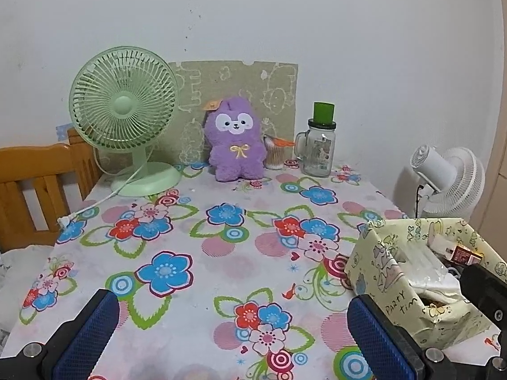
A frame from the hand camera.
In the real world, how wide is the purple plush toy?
0.125 m.

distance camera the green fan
0.441 m.

